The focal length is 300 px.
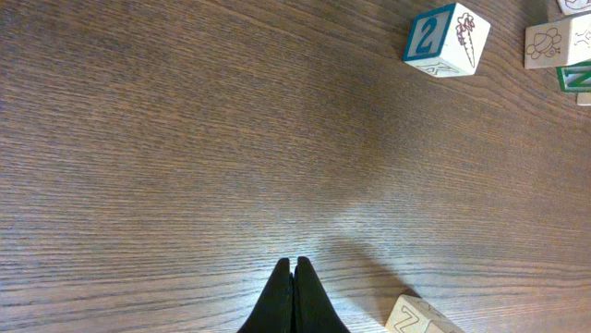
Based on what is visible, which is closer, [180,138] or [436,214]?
[180,138]

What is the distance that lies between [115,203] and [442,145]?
21.1 cm

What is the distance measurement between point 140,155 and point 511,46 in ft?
0.878

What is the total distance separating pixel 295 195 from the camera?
0.179m

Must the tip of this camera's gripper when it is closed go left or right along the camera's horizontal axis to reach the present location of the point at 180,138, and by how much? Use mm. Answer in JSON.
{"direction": "left", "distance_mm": 56}

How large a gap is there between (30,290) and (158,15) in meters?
0.137

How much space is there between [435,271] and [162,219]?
213 millimetres

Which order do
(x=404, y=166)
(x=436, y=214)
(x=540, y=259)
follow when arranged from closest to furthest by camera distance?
(x=404, y=166) < (x=436, y=214) < (x=540, y=259)

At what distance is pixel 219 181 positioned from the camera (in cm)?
15.9

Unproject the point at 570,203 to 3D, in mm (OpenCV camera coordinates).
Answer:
(288, 39, 312)

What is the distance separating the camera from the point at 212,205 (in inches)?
6.30

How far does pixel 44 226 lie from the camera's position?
132 millimetres

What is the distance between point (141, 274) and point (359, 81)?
0.161m

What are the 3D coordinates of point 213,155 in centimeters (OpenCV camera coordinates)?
(-4.3, -0.6, 15.5)

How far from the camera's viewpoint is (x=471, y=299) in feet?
0.901

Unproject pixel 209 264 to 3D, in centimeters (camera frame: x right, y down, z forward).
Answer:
(-4.8, 5.4, 16.6)

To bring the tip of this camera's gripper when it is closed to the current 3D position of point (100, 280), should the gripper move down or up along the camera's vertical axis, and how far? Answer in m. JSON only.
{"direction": "down", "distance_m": 0.022}

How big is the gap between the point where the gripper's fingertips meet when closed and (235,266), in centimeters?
8.8

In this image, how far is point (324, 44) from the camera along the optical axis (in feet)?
0.547

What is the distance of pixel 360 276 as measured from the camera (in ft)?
0.699

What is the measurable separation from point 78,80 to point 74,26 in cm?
2.1

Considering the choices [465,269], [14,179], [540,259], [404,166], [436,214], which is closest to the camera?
[14,179]

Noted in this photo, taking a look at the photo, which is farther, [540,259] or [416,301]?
[540,259]

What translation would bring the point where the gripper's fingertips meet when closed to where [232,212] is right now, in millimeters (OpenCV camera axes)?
(-34, -9, 70)

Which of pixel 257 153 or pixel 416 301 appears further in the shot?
pixel 416 301

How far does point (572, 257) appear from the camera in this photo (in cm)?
33.9

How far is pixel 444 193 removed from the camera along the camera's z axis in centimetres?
23.0
